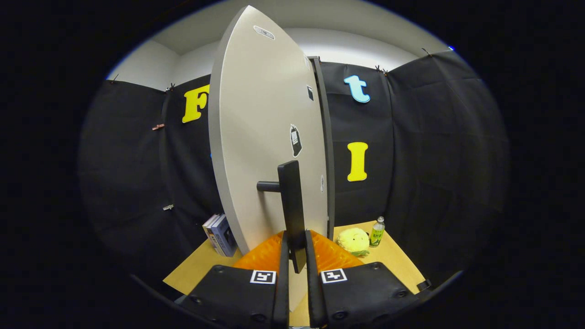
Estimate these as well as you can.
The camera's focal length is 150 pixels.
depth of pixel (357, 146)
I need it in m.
Roughly 0.981 metres.

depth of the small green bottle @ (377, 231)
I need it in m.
Roughly 0.591 metres.

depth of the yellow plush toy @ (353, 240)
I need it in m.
Roughly 0.594 metres.

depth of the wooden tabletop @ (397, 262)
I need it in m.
Roughly 0.421 metres.

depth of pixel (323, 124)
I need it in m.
Roughly 0.409 metres.

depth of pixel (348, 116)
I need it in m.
Roughly 0.945 metres.

